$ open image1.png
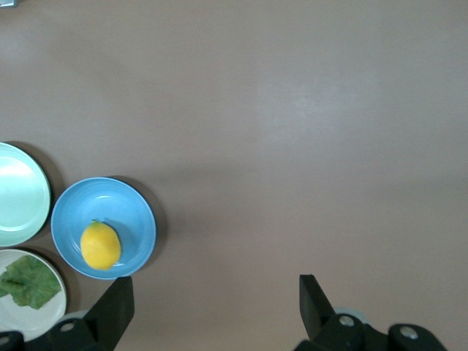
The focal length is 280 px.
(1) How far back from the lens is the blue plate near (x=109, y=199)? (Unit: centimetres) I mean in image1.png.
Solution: 53.6 centimeters.
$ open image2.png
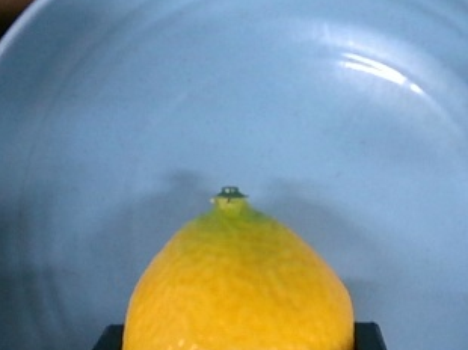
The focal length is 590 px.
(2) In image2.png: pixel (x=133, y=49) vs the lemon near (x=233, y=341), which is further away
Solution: Pixel (x=133, y=49).
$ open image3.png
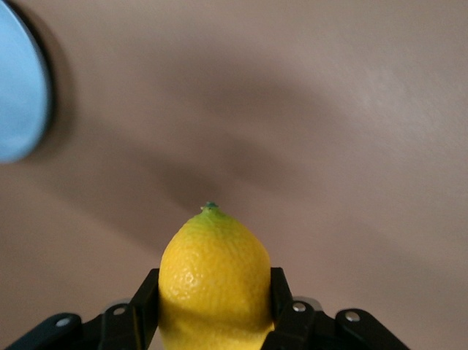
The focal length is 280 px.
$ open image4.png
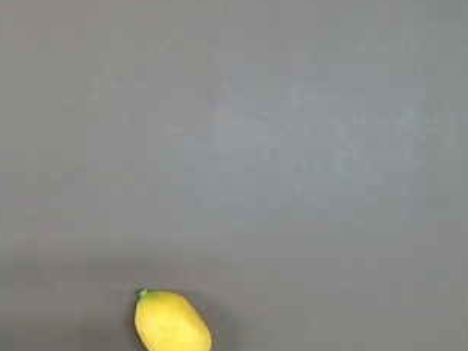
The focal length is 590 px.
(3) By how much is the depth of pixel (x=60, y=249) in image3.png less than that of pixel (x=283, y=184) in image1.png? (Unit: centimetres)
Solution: 13.0 centimeters.
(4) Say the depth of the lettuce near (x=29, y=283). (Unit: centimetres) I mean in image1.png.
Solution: 55.4 centimeters.
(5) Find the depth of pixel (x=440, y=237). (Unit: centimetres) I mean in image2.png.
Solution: 17.2 centimeters.
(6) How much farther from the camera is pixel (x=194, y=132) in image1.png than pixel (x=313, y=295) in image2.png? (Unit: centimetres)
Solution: 38.9 centimeters.
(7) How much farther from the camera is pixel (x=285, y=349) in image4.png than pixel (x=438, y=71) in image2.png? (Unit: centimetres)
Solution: 44.2 centimeters.
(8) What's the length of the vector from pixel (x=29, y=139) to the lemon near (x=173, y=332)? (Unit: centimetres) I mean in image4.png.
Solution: 24.8 centimeters.
